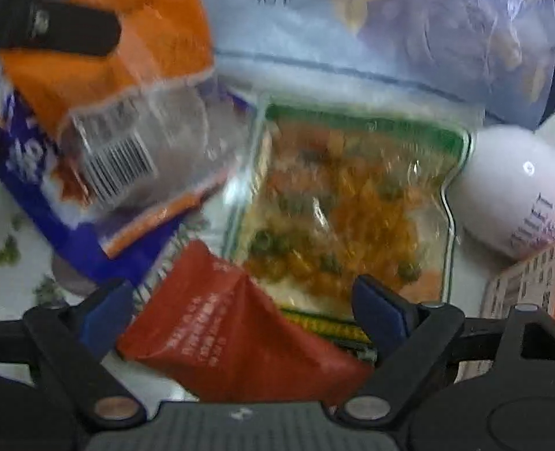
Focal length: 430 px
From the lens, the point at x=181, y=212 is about 18.6 centimetres away.
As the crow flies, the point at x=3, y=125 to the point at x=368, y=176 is 16.3 centimetres.
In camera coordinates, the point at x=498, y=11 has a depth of 16.7 centimetres.
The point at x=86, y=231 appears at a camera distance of 17.3 centimetres.
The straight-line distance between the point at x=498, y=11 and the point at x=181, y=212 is 17.8 centimetres.
